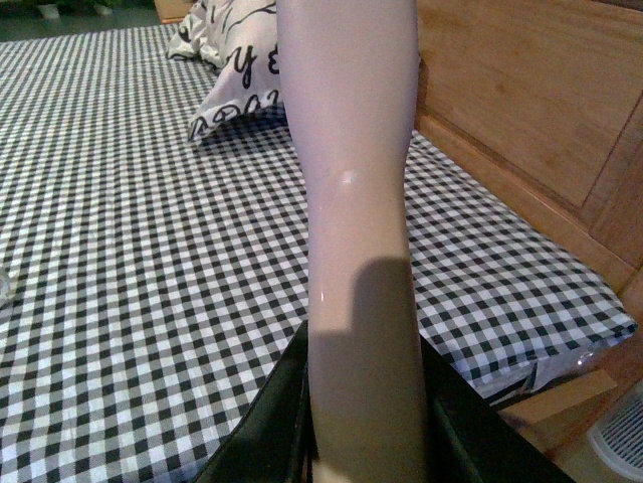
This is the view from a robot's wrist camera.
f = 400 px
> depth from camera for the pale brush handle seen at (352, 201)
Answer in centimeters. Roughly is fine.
9
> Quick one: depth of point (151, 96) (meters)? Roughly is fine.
0.86
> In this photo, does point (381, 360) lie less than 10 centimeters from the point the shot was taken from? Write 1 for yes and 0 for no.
1
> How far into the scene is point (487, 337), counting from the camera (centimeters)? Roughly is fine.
38
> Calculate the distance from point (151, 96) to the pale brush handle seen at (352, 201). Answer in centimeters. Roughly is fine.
91
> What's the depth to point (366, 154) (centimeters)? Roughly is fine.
9
